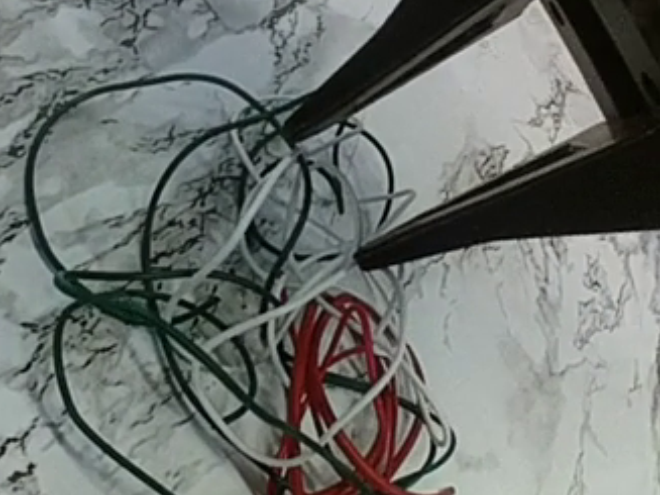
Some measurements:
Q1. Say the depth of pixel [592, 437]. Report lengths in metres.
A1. 0.291 metres

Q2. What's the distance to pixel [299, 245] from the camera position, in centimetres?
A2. 20.7 centimetres

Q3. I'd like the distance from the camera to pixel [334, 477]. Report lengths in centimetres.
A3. 18.1 centimetres

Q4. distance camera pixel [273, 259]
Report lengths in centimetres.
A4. 19.8 centimetres

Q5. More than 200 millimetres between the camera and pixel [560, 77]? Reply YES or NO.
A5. YES

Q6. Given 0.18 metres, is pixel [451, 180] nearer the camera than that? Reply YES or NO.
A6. NO

